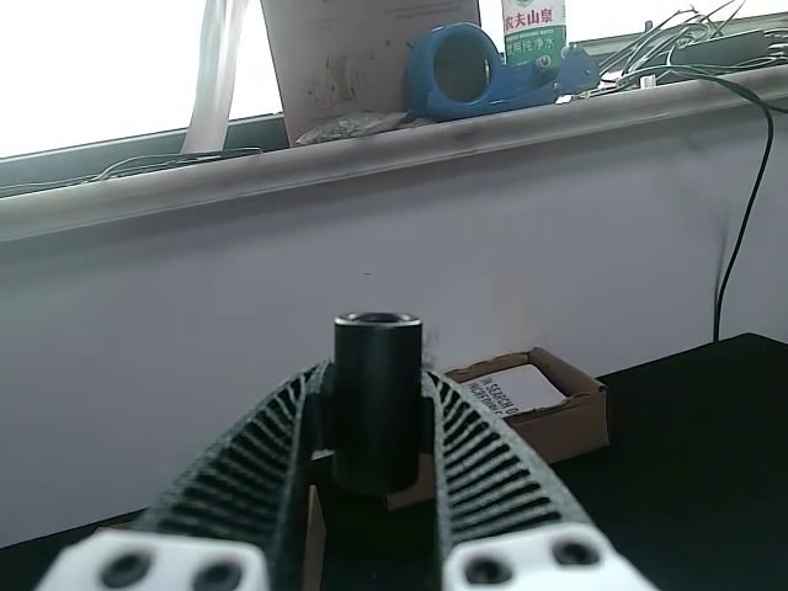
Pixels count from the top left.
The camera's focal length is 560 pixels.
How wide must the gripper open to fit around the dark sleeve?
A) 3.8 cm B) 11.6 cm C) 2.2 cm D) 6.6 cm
C)

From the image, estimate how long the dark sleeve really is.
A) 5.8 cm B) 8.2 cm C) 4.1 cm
C)

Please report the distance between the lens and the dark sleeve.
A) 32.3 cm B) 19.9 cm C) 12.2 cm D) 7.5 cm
C)

